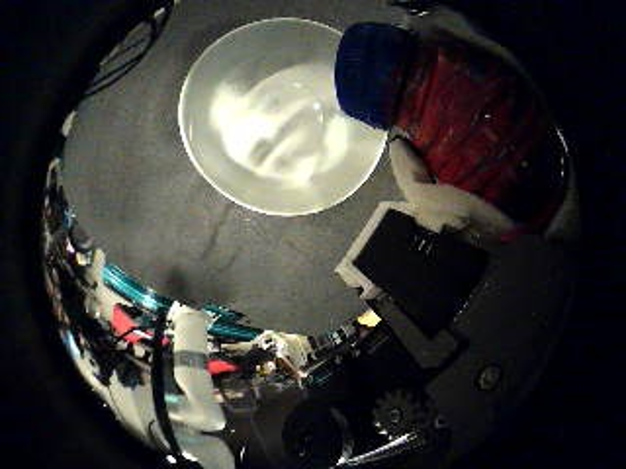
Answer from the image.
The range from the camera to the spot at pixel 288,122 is 0.134 m.
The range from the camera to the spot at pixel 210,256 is 0.191 m.
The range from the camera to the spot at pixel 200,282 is 0.200 m.
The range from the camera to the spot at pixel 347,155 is 0.145 m.
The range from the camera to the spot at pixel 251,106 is 0.114 m.
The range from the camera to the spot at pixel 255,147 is 0.124 m.
